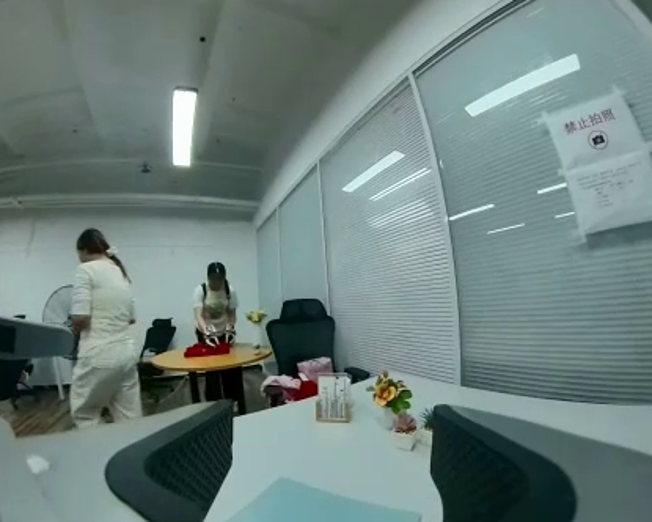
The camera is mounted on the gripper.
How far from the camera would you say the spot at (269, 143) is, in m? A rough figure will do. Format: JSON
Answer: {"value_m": 3.38}
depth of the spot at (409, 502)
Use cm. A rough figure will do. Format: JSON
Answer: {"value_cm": 26}
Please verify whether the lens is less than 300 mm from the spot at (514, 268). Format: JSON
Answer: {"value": false}
